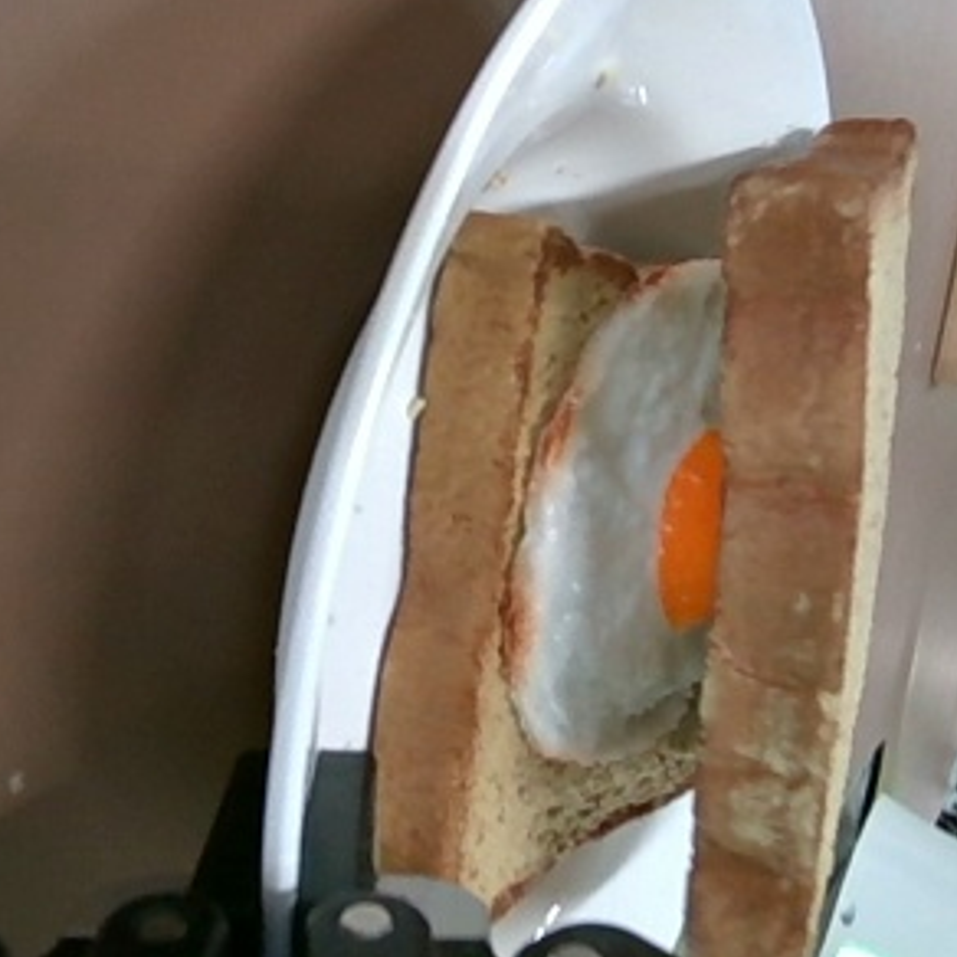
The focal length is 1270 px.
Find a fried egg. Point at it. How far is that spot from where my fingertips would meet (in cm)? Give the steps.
Where the fingertips would meet: at (298, 826), depth ≈ 16.4 cm
Fried egg: at (630, 529), depth ≈ 18.3 cm
Forward = object depth - fingertip depth = 18.3 - 16.4 = 1.9 cm
Right of the fingertips ≈ 4.7 cm
Down from the fingertips ≈ -3.6 cm
Distance = √(forward² + right² + down²) = √(1.9² + 4.7² + (-3.6)²) = 6.2 cm
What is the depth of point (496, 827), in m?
0.186
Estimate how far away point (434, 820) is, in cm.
17.5
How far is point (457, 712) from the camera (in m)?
0.174
